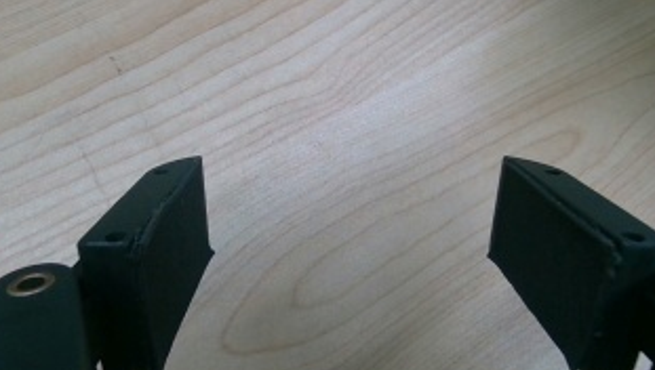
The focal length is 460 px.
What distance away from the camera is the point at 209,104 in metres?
0.152

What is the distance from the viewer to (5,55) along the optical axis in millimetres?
161

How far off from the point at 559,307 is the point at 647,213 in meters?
0.076

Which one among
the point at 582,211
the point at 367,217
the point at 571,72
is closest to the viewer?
the point at 582,211

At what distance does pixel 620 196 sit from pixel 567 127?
0.027 m

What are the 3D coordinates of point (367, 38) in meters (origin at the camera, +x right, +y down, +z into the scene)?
(0.014, -0.053, 0.164)

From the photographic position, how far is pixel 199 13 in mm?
170

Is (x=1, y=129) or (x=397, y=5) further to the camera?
(x=397, y=5)

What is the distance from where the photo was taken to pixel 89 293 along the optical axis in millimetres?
70

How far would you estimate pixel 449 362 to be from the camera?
11.9 centimetres

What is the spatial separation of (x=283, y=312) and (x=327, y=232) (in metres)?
0.026

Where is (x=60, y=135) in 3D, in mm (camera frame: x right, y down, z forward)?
(-88, -16, 147)

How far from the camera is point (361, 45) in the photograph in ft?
0.535

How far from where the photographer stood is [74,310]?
6.2 cm

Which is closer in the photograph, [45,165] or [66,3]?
[45,165]

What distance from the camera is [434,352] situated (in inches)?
4.75

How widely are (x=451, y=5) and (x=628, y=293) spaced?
0.428 ft

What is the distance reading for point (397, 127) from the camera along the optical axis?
0.488ft

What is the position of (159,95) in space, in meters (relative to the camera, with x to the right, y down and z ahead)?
(-0.057, -0.031, 0.154)

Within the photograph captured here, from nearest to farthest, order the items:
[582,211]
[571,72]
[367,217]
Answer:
1. [582,211]
2. [367,217]
3. [571,72]

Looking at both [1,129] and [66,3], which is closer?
[1,129]

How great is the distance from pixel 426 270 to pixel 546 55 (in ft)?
0.298

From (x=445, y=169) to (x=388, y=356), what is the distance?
0.058m
